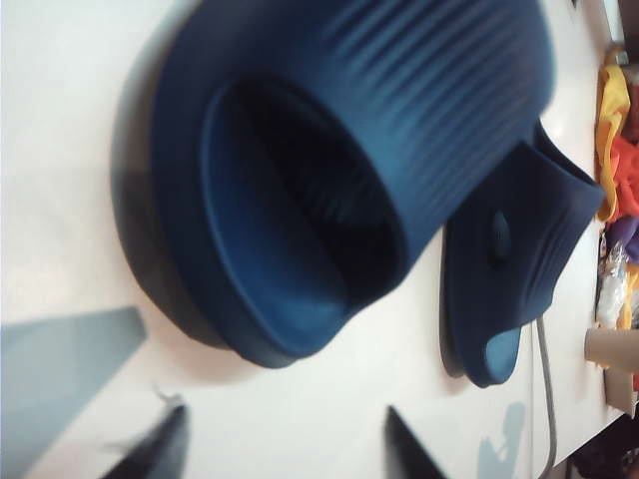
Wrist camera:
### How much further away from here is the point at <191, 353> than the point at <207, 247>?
2.8cm

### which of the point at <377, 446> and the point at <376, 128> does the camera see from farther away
The point at <377, 446>

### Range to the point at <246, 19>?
12.4cm

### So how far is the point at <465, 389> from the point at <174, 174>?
29.6cm

